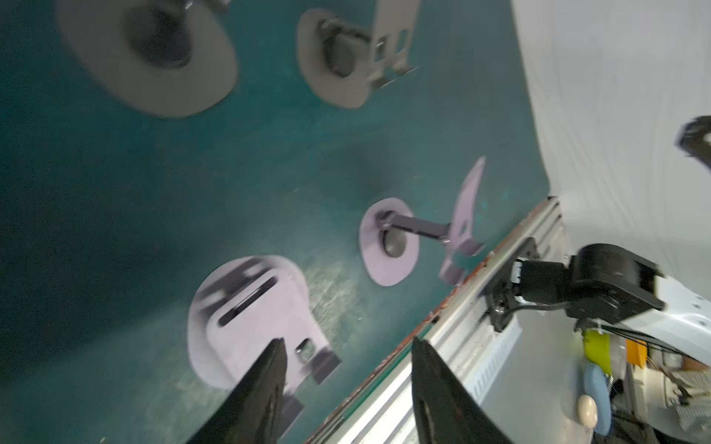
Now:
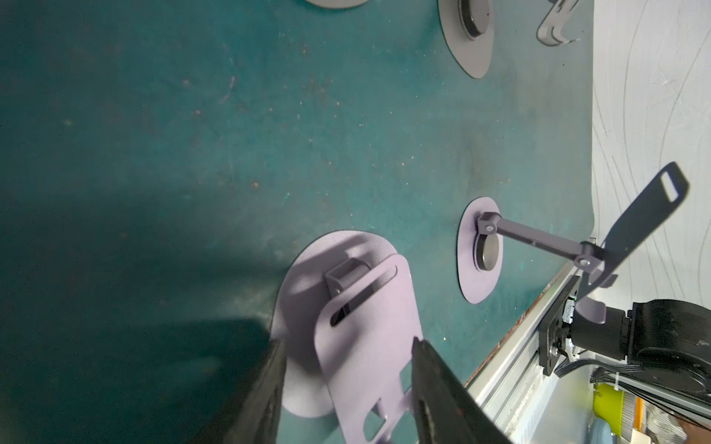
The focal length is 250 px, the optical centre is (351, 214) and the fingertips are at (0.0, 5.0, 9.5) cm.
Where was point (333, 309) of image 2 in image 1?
[219, 315]
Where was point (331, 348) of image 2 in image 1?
[222, 340]
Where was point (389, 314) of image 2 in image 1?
[273, 313]
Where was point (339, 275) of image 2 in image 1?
[231, 291]
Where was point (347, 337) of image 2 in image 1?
[234, 333]
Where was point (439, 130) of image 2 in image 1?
[323, 161]
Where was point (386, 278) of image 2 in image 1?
[268, 286]
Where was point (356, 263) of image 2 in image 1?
[246, 281]
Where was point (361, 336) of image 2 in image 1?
[248, 331]
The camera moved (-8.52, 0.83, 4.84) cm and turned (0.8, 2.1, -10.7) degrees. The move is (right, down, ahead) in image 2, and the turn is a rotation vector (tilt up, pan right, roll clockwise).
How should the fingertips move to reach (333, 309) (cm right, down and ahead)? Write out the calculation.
Same point in image 1: (219, 315)
Lens distortion: small
With the camera's turn undone = (219, 315) rotated by (-0.8, -2.1, 10.7) degrees = (189, 293)
Shift in x = 189 − 333 = -144 px
Pixels from centre = 189 − 351 = -162 px
Depth = (focal length × move right − pixels from centre × move ahead) / shift = (250 × (-8.52) − (-162) × 4.84) / (-144) = (-2130 − (-784.08)) / (-144) = -1345.92 / (-144) = 9.3 cm
Right of the camera ≈ -0.7 cm
Down from the camera ≈ 3.3 cm
Offset = (right, down, depth) − fingertips = (-0.7, 3.3, 9.3) − (0.0, 5.0, 9.5) = (-0.7, -1.7, -0.2) cm
Would closing now pinch that exact spot? maybe
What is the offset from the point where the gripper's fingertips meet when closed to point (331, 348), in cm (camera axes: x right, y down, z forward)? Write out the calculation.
Same point in image 1: (222, 340)
Lens distortion: small
With the camera's turn undone = (222, 340) rotated by (-0.8, -2.1, 10.7) degrees = (187, 319)
Shift in x = 187 − 331 = -144 px
Pixels from centre = 187 − 351 = -164 px
Depth = (focal length × move right − pixels from centre × move ahead) / shift = (250 × (-8.52) − (-164) × 4.84) / (-144) = (-2130 − (-793.76)) / (-144) = -1336.24 / (-144) = 9.3 cm
Right of the camera ≈ -0.8 cm
Down from the camera ≈ 4.7 cm
Offset = (right, down, depth) − fingertips = (-0.8, 4.7, 9.3) − (0.0, 5.0, 9.5) = (-0.8, -0.3, -0.2) cm
Would closing now pinch that exact spot? yes
